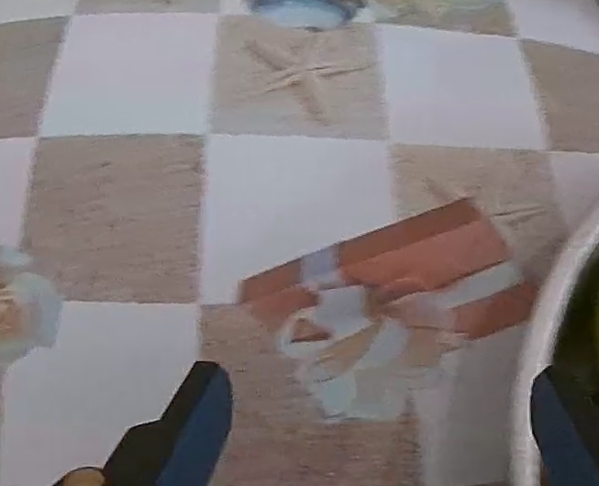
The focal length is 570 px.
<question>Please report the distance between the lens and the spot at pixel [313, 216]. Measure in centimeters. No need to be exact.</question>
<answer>19cm</answer>
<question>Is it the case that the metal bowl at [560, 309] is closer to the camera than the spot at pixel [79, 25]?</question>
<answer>Yes</answer>
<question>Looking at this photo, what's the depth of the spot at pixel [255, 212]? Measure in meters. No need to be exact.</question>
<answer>0.19m</answer>
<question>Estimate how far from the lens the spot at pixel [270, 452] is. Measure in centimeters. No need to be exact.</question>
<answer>16cm</answer>
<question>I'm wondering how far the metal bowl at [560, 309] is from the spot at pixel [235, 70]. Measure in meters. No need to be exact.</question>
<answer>0.15m</answer>
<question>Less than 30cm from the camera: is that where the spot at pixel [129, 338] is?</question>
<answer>Yes</answer>
